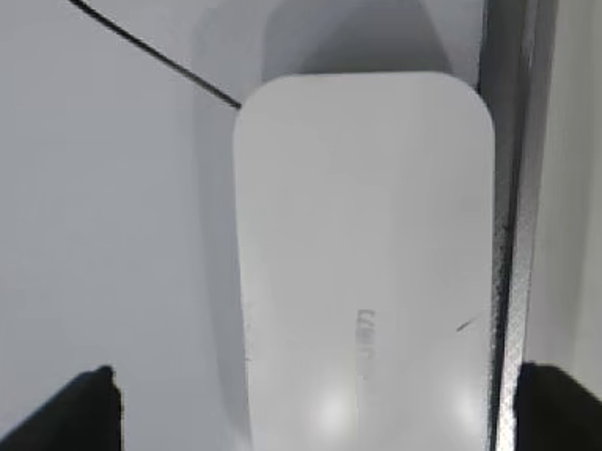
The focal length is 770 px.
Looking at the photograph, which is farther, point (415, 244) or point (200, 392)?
point (200, 392)

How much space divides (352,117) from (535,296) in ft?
0.274

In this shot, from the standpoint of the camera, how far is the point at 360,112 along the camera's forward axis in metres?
0.180

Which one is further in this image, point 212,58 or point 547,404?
point 212,58

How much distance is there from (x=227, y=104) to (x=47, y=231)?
0.216ft

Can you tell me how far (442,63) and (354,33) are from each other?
2.4 cm

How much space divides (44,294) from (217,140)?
0.237ft

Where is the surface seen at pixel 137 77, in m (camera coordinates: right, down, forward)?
(-0.044, -0.040, 0.211)

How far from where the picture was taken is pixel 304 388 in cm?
19.9

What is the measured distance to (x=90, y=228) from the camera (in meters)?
0.225

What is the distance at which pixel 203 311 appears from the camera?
0.229m

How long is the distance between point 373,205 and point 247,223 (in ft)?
0.103

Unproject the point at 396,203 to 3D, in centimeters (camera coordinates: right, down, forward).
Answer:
(2.3, -0.5, 18.2)

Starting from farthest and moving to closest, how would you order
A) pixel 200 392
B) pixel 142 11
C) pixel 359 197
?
1. pixel 200 392
2. pixel 142 11
3. pixel 359 197

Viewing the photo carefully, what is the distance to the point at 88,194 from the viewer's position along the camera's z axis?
22.2cm

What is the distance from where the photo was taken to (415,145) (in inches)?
7.06

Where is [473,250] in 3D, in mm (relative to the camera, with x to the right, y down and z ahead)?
(41, 6, 182)

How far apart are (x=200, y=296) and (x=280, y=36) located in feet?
0.255

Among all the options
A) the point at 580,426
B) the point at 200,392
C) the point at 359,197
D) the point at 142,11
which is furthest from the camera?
the point at 200,392

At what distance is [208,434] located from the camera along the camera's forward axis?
24.0cm

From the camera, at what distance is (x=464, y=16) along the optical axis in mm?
198

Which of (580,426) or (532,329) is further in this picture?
(532,329)

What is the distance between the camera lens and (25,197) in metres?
0.225
